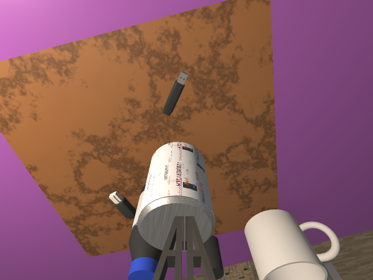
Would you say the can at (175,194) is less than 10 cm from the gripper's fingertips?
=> Yes.
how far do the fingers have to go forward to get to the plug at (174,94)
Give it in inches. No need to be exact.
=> I'd say 6 in.
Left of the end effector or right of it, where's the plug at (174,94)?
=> Easy: left.
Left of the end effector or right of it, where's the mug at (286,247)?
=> Right for the mug at (286,247).
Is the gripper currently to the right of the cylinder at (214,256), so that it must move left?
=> No.
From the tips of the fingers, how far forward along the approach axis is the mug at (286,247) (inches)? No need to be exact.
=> 3 in or so.
